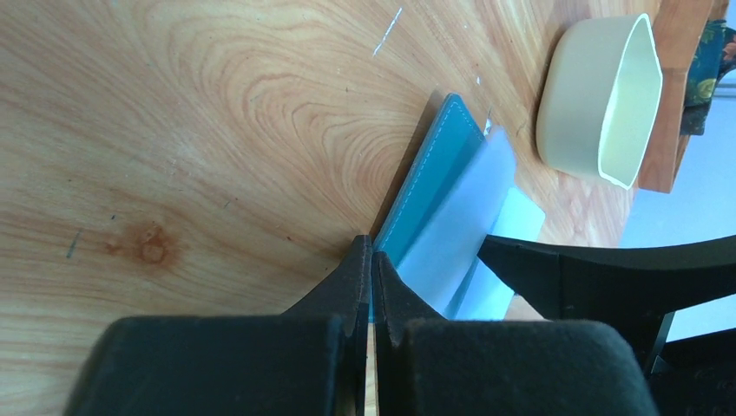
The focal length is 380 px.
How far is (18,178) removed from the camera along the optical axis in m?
0.07

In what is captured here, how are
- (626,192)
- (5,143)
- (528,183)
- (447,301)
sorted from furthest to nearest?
(626,192) → (528,183) → (447,301) → (5,143)

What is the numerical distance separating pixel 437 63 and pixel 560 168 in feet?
0.49

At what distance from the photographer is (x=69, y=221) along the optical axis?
80mm

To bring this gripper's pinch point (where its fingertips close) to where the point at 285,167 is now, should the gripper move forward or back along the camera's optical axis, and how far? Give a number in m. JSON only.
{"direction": "back", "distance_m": 0.032}

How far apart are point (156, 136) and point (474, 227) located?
0.15 metres

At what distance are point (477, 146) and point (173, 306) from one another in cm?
14.9

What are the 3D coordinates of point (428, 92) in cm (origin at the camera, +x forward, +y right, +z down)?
(16.0, 2.3, -5.1)

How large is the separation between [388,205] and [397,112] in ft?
0.13

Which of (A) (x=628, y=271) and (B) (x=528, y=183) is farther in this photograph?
(B) (x=528, y=183)

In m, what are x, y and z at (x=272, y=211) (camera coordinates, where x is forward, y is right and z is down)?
(0.118, -0.032, 0.000)

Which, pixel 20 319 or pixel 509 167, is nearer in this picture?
pixel 20 319

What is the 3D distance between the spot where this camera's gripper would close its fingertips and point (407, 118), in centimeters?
5.9

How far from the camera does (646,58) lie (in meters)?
0.29

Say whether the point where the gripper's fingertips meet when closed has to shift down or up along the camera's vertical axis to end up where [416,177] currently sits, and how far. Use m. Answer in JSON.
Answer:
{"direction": "up", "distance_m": 0.033}

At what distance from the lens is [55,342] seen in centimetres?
8.4

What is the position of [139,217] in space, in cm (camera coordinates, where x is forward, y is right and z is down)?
(9.0, -5.7, 0.1)

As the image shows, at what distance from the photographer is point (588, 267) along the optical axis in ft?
0.55

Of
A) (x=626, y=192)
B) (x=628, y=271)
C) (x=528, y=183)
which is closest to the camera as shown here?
(x=628, y=271)

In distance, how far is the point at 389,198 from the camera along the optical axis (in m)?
0.16

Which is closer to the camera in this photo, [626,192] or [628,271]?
[628,271]

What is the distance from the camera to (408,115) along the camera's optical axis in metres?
0.15

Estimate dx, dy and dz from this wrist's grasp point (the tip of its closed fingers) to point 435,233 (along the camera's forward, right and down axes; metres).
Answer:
(0.026, 0.029, -0.008)

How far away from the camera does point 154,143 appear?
0.291 feet

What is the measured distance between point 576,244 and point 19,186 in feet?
1.56

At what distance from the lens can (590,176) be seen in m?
0.25

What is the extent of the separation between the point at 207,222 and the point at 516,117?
0.637 feet
